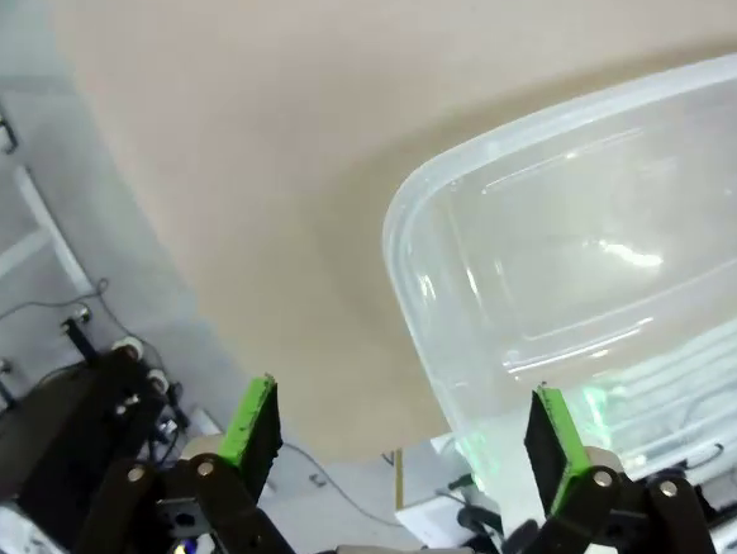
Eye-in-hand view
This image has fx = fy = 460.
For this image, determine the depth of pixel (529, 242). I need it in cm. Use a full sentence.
The distance between the lens and pixel (529, 242) is 26.8cm.

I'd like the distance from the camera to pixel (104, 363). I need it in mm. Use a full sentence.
Pixel (104, 363) appears at a camera distance of 1310mm.

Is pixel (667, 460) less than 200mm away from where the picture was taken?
no

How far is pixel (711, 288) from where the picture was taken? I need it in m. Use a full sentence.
Pixel (711, 288) appears at a camera distance of 0.272m.

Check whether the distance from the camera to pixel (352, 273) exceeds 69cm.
no

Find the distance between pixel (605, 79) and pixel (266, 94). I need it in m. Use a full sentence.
Measured in 3D, the distance from pixel (605, 79) to pixel (266, 94) is 0.193m.

